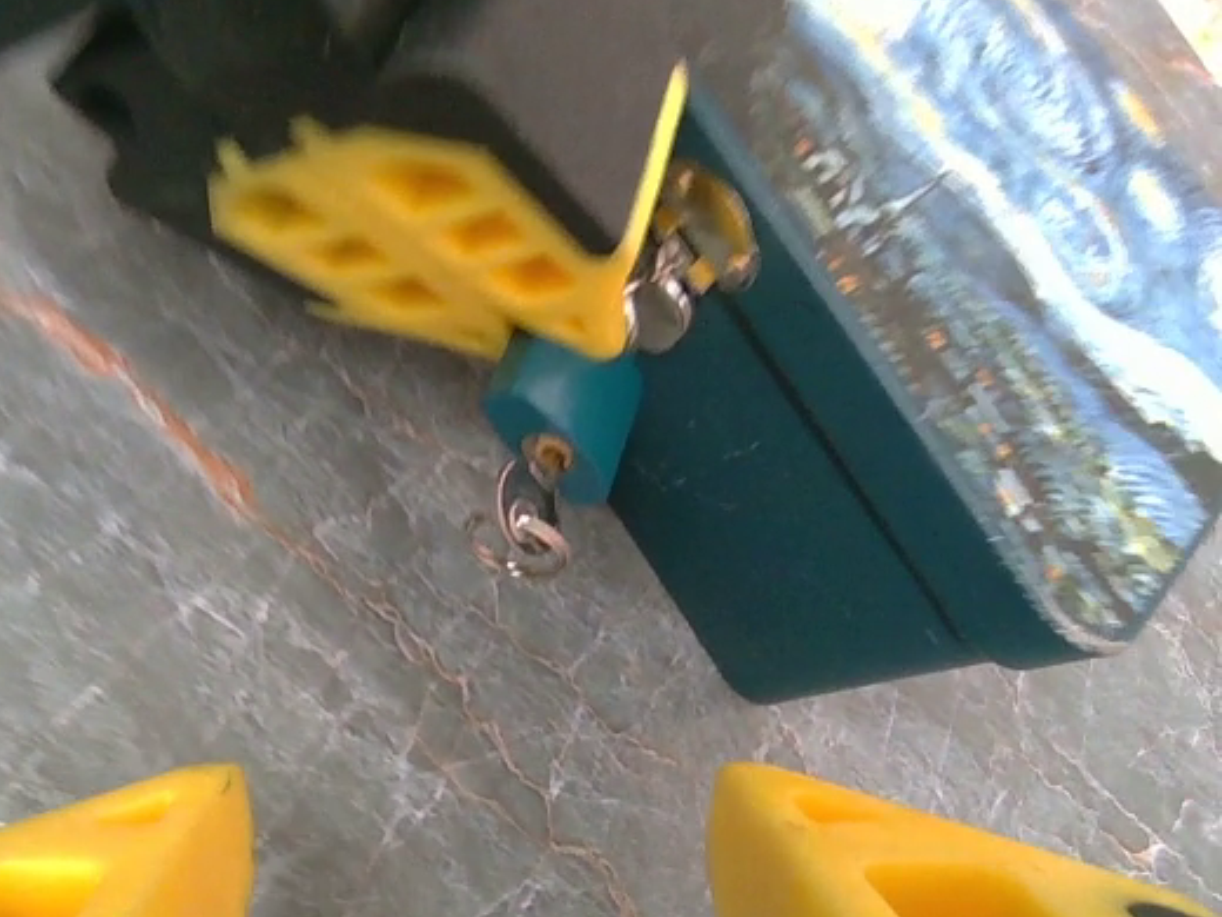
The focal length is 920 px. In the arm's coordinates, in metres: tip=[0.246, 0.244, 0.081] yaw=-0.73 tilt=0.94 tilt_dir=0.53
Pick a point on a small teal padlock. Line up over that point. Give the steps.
Small teal padlock: pixel (565, 410)
Going straight down, the gripper lands at: (321, 833)
Gap right in the image ≈ 0.021 m
Gap up in the image ≈ 0.058 m
Image right, in the arm's axes = (cos(yaw), sin(yaw)) = (cos(-0.73), sin(-0.73)) = (0.745, -0.667)
Image up, in the arm's axes = (-sin(yaw), cos(yaw)) = (0.667, 0.745)
Move = gap right × image right + gap up × image up = 0.021 × (0.745, -0.667) + 0.058 × (0.667, 0.745) = (0.054, 0.029) m
Target = tip + move = (0.246, 0.244) + (0.054, 0.029) = (0.300, 0.273) m
Length of the move = √(0.054² + 0.029²) = 0.061 m
Lined up before the move (within 0.02 m)? 0.061 ≥ 0.02, so no
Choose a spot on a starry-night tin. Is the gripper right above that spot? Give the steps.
Starry-night tin: pixel (941, 353)
Going straight down, the gripper lands at: (321, 833)
Gap right in the image ≈ 0.072 m
Gap up in the image ≈ 0.065 m
Image right, in the arm's axes = (cos(yaw), sin(yaw)) = (cos(-0.73), sin(-0.73)) = (0.745, -0.667)
Image up, in the arm's axes = (-sin(yaw), cos(yaw)) = (0.667, 0.745)
Move = gap right × image right + gap up × image up = 0.072 × (0.745, -0.667) + 0.065 × (0.667, 0.745) = (0.097, 0.000) m
Target = tip + move = (0.246, 0.244) + (0.097, 0.000) = (0.343, 0.244) m
Length of the move = √(0.097² + 0.000²) = 0.097 m
Lined up (within 0.02 m)? 0.097 ≥ 0.02, so no
